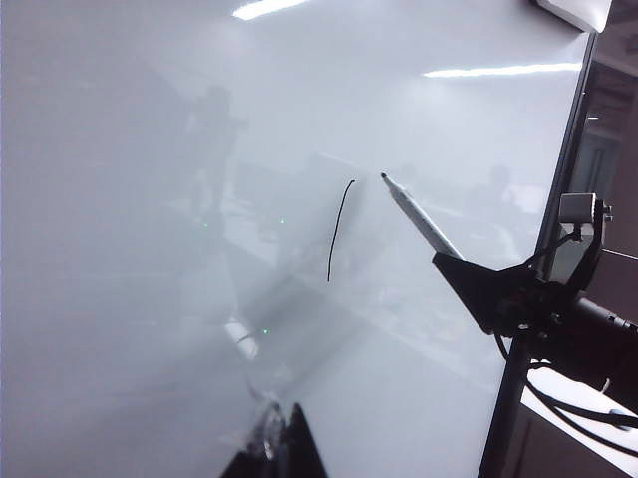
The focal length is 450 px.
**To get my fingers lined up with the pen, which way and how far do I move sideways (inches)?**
Right by 4.0 inches.

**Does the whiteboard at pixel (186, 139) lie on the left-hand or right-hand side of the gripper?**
Left.

